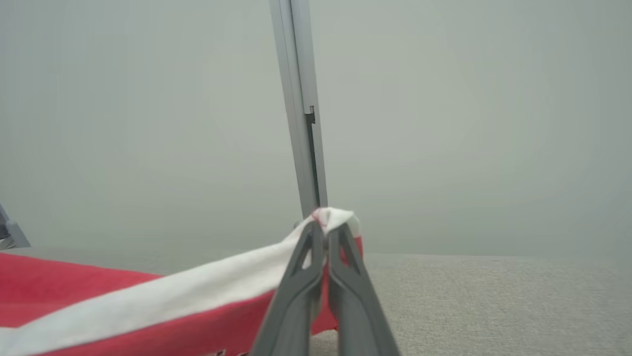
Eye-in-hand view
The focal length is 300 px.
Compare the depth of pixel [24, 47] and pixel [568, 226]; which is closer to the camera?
pixel [568, 226]

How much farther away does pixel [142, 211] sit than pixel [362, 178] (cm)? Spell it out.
sixteen centimetres

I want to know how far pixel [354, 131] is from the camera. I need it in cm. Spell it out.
sixty-two centimetres

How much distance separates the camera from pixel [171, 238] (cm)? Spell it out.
eighty-four centimetres

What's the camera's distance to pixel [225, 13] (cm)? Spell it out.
fifty-nine centimetres

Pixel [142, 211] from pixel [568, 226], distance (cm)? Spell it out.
one hundred two centimetres

